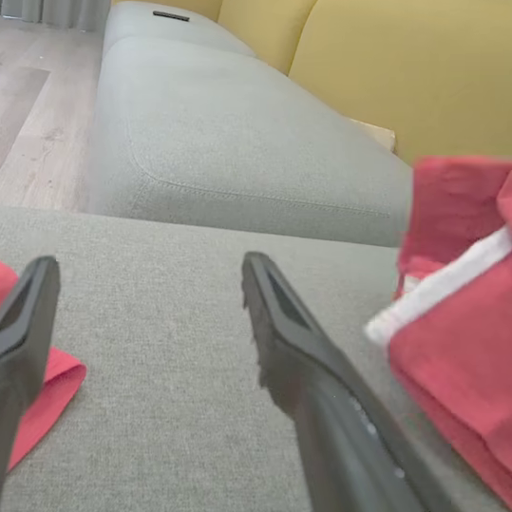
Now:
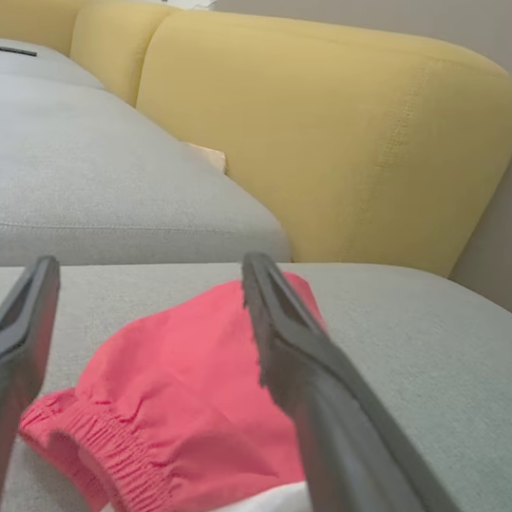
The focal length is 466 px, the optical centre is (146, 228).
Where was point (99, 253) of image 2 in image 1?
[262, 222]
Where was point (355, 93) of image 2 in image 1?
out of view
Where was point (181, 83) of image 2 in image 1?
[347, 53]
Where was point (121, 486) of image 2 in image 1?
hidden
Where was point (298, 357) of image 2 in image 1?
on the gripper
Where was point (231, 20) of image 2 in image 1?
out of view
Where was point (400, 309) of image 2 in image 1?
out of view
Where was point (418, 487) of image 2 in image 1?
on the gripper
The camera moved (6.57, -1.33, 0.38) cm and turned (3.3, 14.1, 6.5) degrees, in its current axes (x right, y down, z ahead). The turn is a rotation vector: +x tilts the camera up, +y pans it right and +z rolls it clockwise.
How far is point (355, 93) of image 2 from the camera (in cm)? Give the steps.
Same point in image 1: out of view, so can't triangulate
Estimated depth ≈ 75.0 cm
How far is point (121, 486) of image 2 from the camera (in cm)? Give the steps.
Same point in image 1: hidden, so can't triangulate
Estimated depth ≈ 18.5 cm
